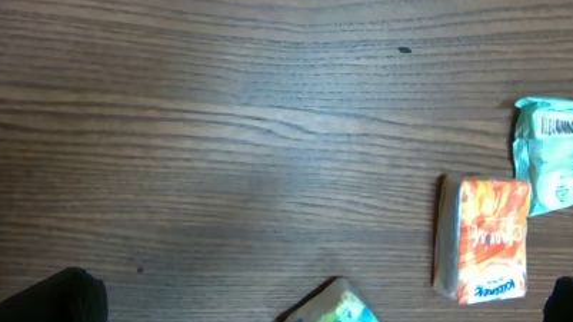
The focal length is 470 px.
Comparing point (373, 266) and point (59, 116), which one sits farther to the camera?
point (373, 266)

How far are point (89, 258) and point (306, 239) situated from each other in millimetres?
121

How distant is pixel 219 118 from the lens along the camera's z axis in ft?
0.887

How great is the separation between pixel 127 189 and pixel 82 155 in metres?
0.030

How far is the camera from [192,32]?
26.5 centimetres

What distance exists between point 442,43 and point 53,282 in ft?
0.865

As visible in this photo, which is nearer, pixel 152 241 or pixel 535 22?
pixel 152 241

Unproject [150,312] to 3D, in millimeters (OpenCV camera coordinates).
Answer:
(-76, 85, 272)

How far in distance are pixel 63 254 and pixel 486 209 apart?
0.793 feet

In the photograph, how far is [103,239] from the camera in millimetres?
266

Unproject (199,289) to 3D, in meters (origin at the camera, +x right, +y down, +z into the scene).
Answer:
(-0.049, 0.073, 0.276)

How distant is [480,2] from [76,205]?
275 millimetres

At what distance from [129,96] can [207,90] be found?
0.140 feet

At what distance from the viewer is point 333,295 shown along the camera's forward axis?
0.272 m

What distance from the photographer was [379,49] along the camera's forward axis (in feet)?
0.926

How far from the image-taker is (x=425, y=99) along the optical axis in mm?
289

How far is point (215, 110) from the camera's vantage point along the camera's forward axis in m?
0.270

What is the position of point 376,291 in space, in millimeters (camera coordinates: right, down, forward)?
(57, 81, 292)

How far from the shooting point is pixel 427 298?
298 millimetres

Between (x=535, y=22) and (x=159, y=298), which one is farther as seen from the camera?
(x=535, y=22)

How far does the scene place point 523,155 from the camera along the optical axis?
0.295 m
